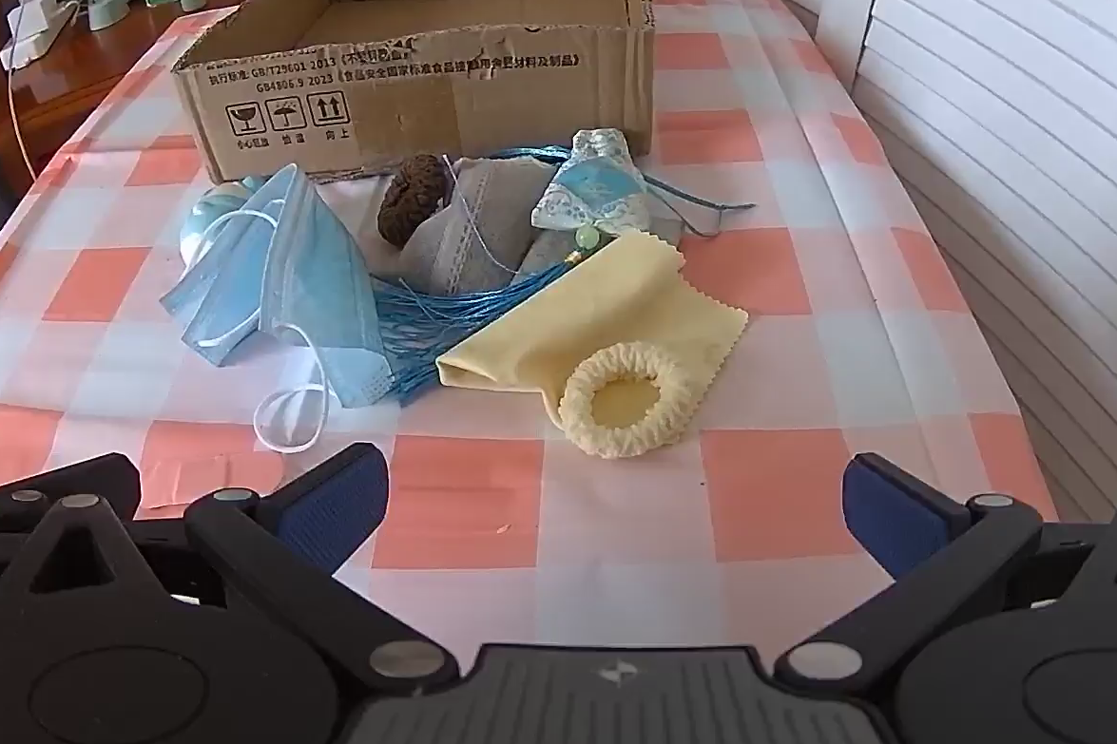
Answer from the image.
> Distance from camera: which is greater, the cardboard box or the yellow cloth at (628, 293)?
the cardboard box
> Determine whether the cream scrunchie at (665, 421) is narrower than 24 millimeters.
nope
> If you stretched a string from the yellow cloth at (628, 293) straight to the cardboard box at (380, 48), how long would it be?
172 millimeters
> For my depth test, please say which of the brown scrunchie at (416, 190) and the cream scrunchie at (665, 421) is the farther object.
the brown scrunchie
